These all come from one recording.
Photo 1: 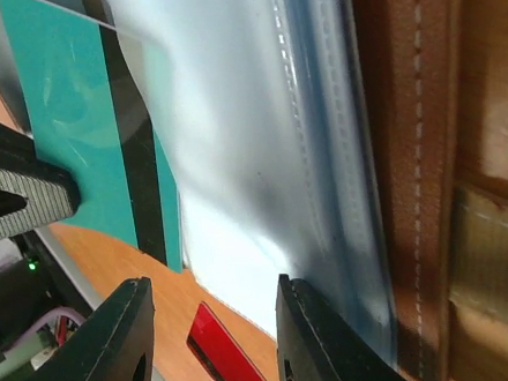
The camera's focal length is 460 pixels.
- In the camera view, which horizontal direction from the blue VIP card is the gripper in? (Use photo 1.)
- Right.
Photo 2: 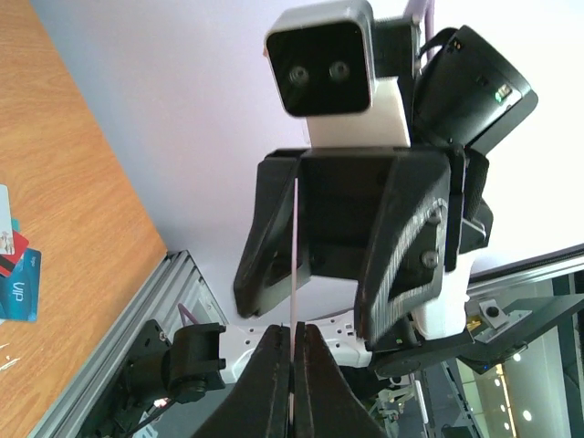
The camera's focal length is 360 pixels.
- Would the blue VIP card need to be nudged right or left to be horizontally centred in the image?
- Right.
